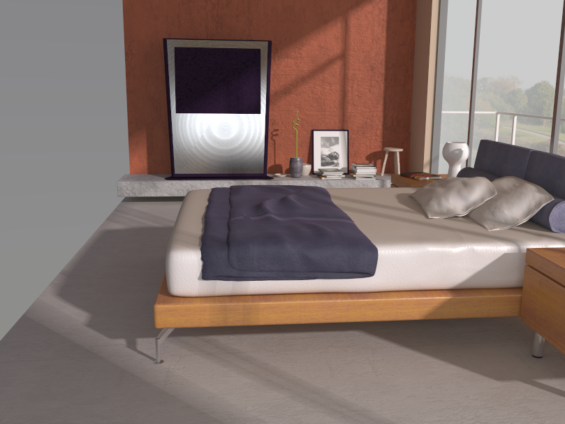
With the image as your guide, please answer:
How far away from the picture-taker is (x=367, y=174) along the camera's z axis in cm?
732

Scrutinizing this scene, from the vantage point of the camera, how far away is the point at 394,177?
18.4 feet

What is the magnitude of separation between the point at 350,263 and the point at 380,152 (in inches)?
193

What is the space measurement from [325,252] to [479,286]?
869 mm

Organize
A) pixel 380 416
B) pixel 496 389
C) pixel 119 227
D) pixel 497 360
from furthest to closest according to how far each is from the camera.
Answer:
pixel 119 227 > pixel 497 360 > pixel 496 389 > pixel 380 416

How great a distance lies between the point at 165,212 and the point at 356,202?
3018 millimetres

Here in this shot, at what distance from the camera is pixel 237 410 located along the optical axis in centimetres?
266

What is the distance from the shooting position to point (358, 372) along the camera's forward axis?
3003 millimetres

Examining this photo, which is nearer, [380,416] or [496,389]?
[380,416]

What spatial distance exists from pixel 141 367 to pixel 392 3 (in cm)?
585

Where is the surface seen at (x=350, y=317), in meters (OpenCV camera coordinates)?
(0.35, 0.54, 3.15)

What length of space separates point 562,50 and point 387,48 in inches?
131

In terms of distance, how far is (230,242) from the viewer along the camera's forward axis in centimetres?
312

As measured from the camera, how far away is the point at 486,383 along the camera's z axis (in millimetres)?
2889

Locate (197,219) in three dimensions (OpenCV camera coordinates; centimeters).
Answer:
(-51, 5, 373)

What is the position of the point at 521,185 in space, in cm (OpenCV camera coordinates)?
(145, -16, 372)

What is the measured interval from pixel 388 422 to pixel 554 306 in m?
0.99

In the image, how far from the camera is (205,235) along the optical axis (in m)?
3.25

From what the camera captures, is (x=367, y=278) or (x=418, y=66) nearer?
(x=367, y=278)

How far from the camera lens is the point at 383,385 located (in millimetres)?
2877

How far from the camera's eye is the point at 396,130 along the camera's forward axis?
7786 millimetres

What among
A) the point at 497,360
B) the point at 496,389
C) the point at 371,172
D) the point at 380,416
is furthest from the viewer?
the point at 371,172

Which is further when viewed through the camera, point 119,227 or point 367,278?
point 119,227
